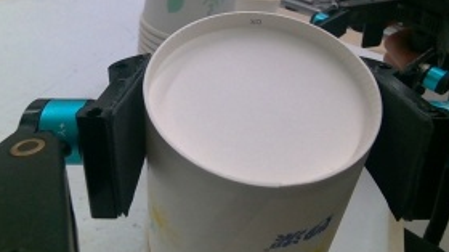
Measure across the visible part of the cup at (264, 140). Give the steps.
True size ≈ 5.2 cm
Edge pixels: (146, 140), (374, 140)
Size in the image = 374 − 146 = 228 px
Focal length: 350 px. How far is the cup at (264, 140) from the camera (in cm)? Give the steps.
Depth = focal length × true size ÷ size in the image = 350 × 5.2 ÷ 228 = 8.0 cm
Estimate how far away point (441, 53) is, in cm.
23.4
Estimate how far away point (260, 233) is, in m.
0.076
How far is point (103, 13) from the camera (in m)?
0.471
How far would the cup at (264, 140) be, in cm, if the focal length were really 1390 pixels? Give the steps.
Depth = focal length × true size ÷ size in the image = 1390 × 5.2 ÷ 228 = 31.7 cm
